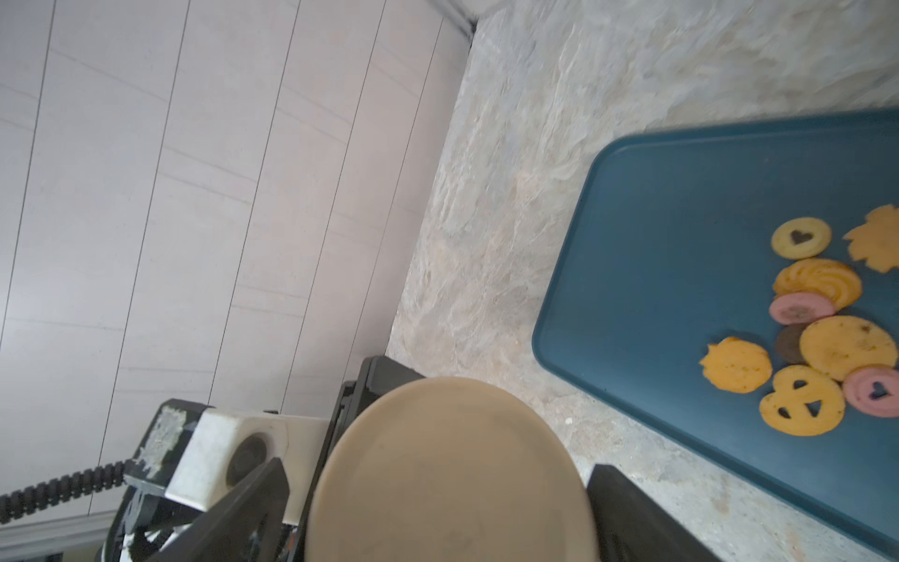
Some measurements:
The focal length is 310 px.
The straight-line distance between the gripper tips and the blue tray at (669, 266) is 13 inches.
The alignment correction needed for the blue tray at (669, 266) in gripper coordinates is 9 inches right and 1 inch down.
